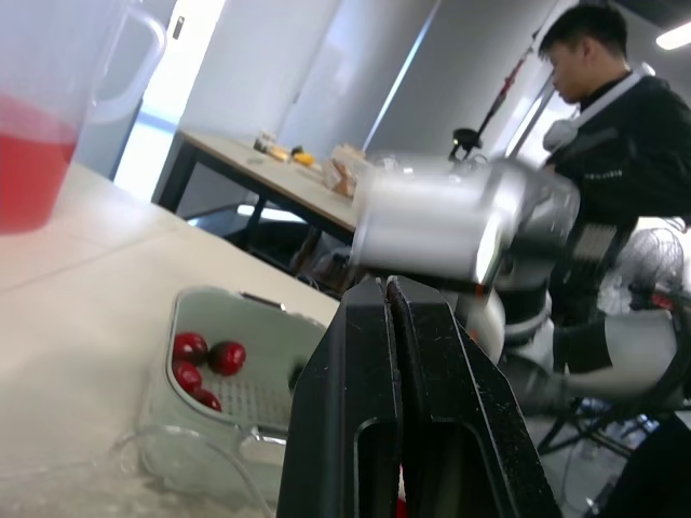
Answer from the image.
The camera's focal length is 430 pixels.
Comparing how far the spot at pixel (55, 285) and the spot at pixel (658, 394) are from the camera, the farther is the spot at pixel (55, 285).
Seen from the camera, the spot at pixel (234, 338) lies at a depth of 15.0in.
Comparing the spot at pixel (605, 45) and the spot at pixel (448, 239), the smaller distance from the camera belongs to the spot at pixel (448, 239).
